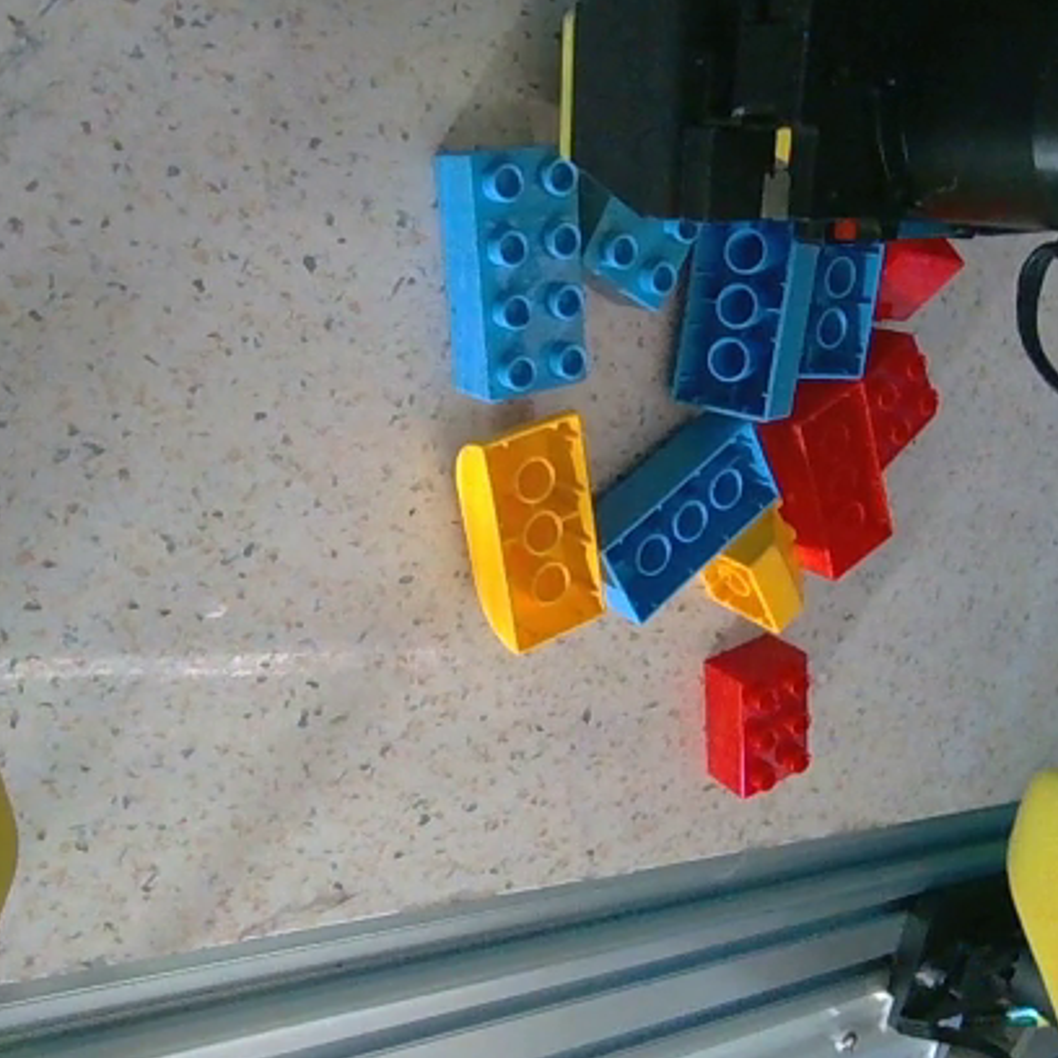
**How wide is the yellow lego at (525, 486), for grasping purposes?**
0.037 m.

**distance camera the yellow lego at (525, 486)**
0.275 m.

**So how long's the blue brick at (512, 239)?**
0.061 m.

